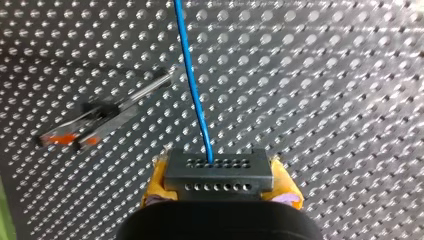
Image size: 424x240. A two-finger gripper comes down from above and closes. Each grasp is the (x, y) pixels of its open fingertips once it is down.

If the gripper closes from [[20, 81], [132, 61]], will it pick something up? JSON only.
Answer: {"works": false, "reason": "misses"}

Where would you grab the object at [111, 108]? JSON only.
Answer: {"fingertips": [[89, 97], [94, 149]]}

